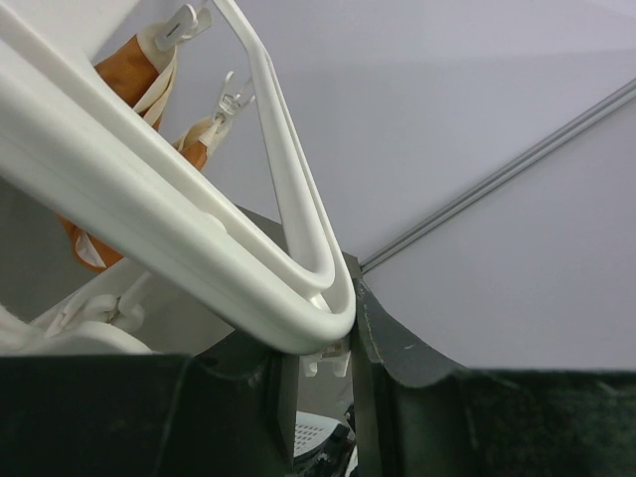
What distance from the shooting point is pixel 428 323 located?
3.305ft

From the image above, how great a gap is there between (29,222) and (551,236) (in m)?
0.988

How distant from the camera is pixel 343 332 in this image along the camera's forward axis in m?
0.095

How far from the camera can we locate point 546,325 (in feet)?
2.679

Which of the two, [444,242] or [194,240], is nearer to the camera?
[194,240]

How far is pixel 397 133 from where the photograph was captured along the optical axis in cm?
81.7

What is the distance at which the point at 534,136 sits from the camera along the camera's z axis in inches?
35.66

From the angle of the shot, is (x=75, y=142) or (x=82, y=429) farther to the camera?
(x=75, y=142)

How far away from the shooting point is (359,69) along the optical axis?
0.681m

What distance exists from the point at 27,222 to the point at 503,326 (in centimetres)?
91.7

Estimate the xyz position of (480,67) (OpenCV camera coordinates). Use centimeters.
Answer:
(29.8, -32.5, 72.8)

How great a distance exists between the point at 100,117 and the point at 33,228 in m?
0.594

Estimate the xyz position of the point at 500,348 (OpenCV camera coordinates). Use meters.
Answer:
(0.397, 0.244, 0.862)

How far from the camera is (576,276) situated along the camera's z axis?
0.809 m

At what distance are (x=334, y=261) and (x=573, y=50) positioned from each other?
2.843 feet

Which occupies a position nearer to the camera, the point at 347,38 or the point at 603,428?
the point at 603,428

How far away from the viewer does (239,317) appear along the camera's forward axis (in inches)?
3.22

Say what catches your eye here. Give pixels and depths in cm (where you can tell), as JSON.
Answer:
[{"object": "hanger", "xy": [149, 199]}, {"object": "small white clip", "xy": [342, 366]}, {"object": "metal rail", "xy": [497, 179], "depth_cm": 98.0}]
